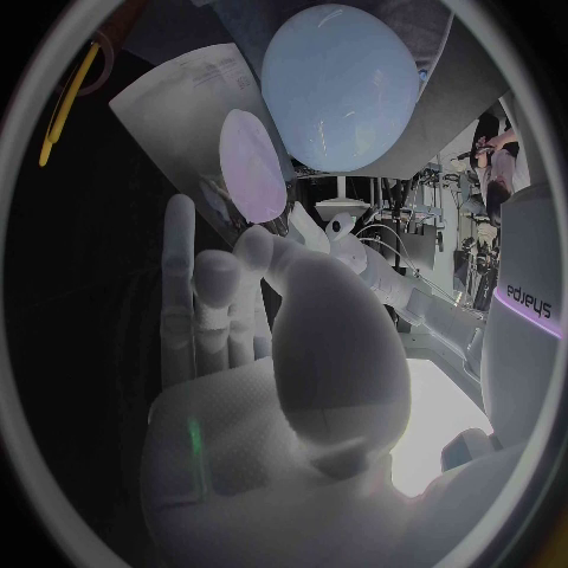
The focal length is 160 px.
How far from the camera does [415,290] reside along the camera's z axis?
347 mm

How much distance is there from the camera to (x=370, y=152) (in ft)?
0.448

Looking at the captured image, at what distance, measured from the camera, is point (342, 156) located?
0.144 meters

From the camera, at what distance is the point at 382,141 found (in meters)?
0.123

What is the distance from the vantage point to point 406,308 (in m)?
0.365

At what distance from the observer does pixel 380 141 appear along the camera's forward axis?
123 millimetres

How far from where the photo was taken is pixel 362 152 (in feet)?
0.445

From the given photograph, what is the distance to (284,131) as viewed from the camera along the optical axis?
0.143m

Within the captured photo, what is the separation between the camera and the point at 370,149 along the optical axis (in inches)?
5.24
